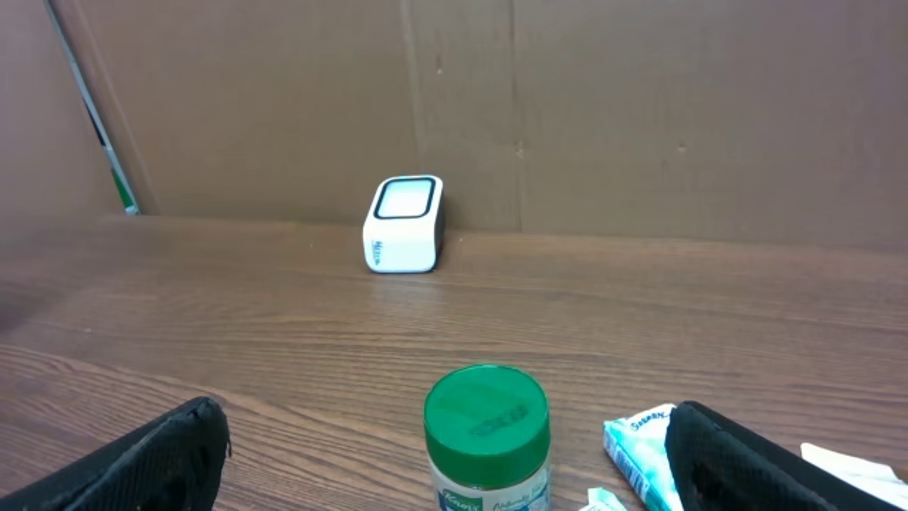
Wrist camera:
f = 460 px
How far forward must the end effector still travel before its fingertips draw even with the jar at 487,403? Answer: 11.4 cm
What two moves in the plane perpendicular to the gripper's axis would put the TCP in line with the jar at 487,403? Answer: Right by 1.9 cm, down by 10.0 cm
